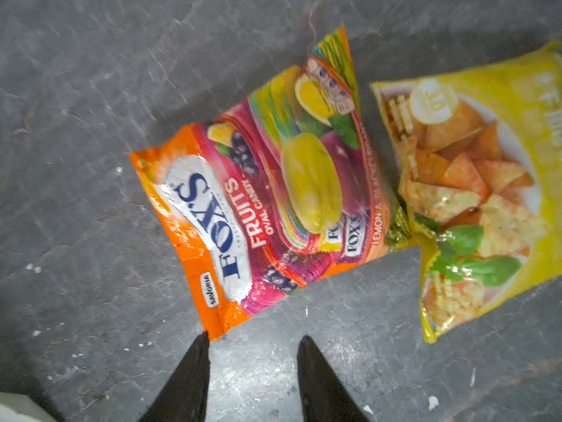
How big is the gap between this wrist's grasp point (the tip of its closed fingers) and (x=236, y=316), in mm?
72

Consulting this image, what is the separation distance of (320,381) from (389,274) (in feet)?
0.435

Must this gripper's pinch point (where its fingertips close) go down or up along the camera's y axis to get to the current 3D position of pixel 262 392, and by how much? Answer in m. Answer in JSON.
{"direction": "down", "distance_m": 0.085}

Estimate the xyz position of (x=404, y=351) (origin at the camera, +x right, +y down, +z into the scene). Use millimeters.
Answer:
(91, 98, 187)

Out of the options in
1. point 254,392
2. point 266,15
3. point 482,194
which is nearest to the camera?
point 482,194

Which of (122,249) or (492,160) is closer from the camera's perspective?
(492,160)

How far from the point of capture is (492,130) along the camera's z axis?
132mm

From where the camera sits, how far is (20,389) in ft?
0.594

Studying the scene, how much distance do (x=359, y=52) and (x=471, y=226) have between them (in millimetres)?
121

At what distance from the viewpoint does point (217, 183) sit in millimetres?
146

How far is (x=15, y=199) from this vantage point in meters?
0.167

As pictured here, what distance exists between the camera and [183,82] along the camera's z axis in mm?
165

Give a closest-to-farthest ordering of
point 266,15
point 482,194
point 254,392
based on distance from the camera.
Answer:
point 482,194 < point 266,15 < point 254,392

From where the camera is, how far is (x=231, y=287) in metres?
0.158

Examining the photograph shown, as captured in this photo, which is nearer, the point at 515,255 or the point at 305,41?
the point at 515,255

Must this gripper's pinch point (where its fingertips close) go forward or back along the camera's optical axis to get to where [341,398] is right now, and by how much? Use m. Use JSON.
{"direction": "back", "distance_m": 0.031}

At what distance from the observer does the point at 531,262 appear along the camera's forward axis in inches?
5.18

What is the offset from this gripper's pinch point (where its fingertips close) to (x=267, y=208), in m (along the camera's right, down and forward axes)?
(0.003, -0.052, 0.049)

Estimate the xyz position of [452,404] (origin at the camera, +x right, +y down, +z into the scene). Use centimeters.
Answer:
(12.7, 13.5, 19.2)

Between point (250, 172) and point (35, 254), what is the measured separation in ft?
0.636

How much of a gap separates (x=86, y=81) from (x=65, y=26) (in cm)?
4.0

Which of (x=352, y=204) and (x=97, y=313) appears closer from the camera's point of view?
(x=352, y=204)

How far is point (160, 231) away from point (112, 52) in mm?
128

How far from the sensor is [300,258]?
5.67 inches

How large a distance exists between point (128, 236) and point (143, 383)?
0.116m

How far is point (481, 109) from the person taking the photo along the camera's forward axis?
133 millimetres

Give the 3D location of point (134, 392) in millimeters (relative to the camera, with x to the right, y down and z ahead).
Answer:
(-123, 143, 184)
